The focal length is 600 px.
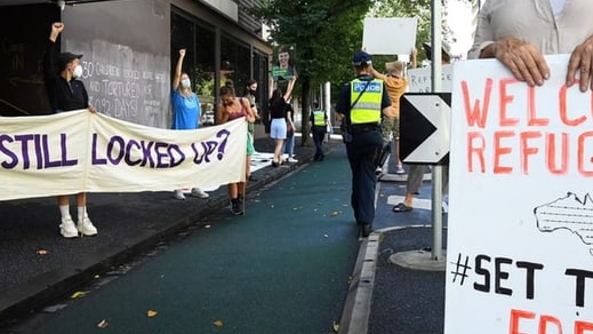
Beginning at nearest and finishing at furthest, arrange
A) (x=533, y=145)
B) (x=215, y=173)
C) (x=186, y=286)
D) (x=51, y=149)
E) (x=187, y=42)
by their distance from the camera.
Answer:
(x=533, y=145), (x=186, y=286), (x=51, y=149), (x=215, y=173), (x=187, y=42)

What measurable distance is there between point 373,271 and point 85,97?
13.5 ft

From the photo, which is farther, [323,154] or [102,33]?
[323,154]

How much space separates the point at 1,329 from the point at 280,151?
36.4 feet

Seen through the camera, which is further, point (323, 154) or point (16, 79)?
point (323, 154)

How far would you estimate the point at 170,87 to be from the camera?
17.2m

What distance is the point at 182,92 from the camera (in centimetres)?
955

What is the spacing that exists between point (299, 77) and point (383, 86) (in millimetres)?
16083

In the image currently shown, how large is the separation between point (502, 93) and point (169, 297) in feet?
11.4

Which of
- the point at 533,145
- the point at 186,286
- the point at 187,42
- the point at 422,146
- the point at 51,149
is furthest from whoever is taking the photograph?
the point at 187,42

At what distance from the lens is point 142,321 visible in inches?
165

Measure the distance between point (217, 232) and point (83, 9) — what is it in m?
7.05

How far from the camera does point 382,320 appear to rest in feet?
12.6

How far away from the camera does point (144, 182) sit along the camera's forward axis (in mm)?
7431

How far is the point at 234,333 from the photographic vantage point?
3.99 meters

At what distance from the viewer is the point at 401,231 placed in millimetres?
6555

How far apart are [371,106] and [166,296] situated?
2.94 m

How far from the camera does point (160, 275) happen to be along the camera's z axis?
547 centimetres

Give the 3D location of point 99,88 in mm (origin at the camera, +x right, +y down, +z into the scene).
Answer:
(-4264, -1701, 12816)

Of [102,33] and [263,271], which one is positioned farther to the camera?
[102,33]

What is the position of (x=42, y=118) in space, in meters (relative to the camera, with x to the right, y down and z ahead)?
(-2.71, -0.52, 6.32)

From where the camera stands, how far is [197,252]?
6378 mm

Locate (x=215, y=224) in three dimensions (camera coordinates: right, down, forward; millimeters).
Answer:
(-1085, 765, 7994)
